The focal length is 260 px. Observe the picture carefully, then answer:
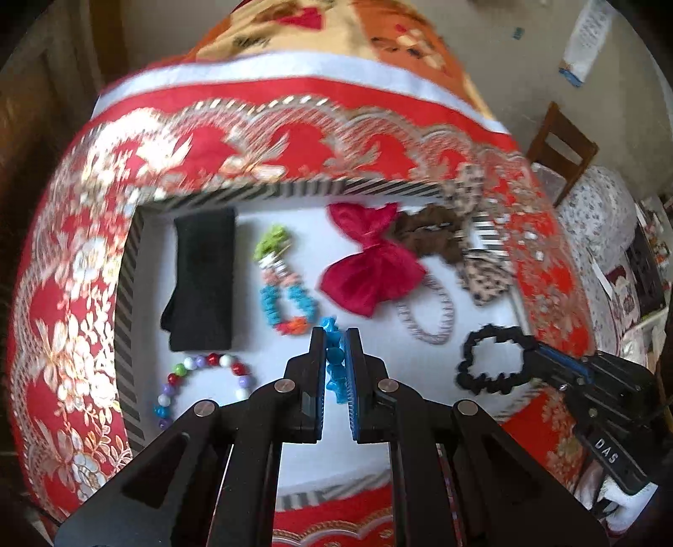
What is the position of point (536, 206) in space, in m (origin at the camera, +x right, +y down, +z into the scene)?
(0.351, -0.120, 0.334)

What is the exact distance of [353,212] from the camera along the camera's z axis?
0.727 ft

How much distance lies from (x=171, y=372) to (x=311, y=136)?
262mm

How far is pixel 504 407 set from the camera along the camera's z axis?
18.6cm

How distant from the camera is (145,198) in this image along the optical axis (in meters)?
0.204

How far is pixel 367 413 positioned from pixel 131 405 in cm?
15.2

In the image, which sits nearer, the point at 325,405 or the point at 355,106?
the point at 325,405

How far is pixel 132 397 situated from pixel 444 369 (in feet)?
0.779

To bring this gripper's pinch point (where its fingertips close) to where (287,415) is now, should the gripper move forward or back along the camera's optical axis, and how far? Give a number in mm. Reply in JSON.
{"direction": "back", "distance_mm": 59}

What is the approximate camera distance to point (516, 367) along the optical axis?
20.4 centimetres

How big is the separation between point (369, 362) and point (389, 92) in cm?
34.5

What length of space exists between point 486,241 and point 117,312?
0.328 m

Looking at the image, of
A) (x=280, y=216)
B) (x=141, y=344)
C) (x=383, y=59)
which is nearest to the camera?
(x=141, y=344)

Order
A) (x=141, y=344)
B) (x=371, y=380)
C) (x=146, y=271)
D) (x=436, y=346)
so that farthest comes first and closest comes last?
(x=436, y=346)
(x=146, y=271)
(x=141, y=344)
(x=371, y=380)

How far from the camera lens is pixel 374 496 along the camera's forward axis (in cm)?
11.3

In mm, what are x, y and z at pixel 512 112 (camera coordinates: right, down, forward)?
(630, -571, 607)

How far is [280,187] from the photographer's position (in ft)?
0.651

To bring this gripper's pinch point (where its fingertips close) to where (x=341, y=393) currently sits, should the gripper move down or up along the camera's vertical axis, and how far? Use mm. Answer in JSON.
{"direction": "down", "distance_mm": 30}

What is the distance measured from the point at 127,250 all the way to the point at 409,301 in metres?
0.229

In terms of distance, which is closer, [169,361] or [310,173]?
[169,361]

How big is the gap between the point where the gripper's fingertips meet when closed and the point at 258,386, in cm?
7.3

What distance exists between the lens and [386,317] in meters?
0.203

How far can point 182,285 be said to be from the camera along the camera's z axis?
0.149 metres

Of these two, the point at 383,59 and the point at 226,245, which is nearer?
the point at 226,245

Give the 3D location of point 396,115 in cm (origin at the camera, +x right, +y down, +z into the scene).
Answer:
(8.2, -21.0, 28.6)

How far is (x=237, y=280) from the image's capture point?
190 mm

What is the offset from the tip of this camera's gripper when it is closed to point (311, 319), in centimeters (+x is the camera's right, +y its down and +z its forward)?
(-1.6, -0.3, 5.6)
